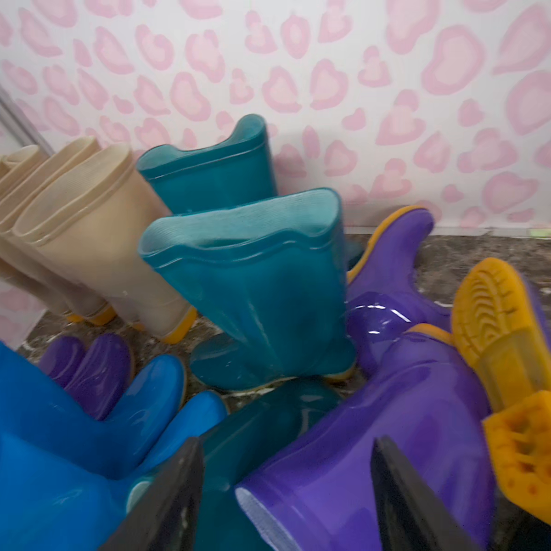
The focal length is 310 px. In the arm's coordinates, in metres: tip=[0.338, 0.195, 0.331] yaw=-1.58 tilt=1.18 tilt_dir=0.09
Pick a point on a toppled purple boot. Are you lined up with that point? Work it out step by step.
Toppled purple boot: pixel (324, 468)
Going straight down, the gripper lands at: (338, 509)
Error right in the picture ≈ -0.008 m
Error up in the picture ≈ 0.024 m
Picture right, in the arm's axes = (cos(yaw), sin(yaw)) = (cos(-1.58), sin(-1.58)) = (-0.009, -1.000)
Picture up, in the arm's axes = (-sin(yaw), cos(yaw)) = (1.000, -0.009)
Move = error right · picture right + error up · picture up = -0.008 · (-0.009, -1.000) + 0.024 · (1.000, -0.009) = (0.024, 0.008) m
New position = tip + move = (0.338, 0.195) + (0.024, 0.008) = (0.362, 0.203) m
Distance to move = √(0.024² + 0.008²) = 0.025 m
Lined up (within 0.02 m)? 0.025 ≥ 0.02, so no
